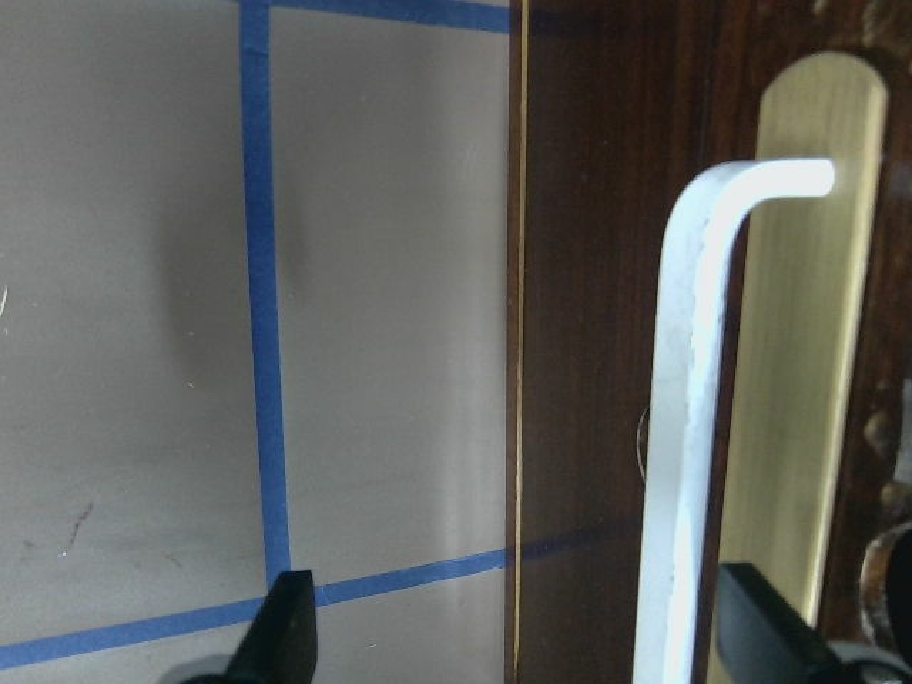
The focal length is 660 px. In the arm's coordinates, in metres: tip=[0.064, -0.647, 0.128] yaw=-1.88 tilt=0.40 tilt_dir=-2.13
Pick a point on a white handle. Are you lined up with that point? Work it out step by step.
White handle: at (710, 210)
Spot straight below the gripper: (373, 422)
Gap right in the image ≈ 0.030 m
Gap up in the image ≈ 0.087 m
Image right, in the arm's axes = (cos(yaw), sin(yaw)) = (cos(-1.88), sin(-1.88)) = (-0.304, -0.953)
Image up, in the arm's axes = (-sin(yaw), cos(yaw)) = (0.953, -0.304)
Move = gap right × image right + gap up × image up = 0.030 × (-0.304, -0.953) + 0.087 × (0.953, -0.304) = (0.074, -0.055) m
New position = tip + move = (0.064, -0.647) + (0.074, -0.055) = (0.138, -0.702) m
Length of the move = √(0.074² + (-0.055)²) = 0.092 m
Lined up (within 0.02 m)? 0.092 ≥ 0.02, so no
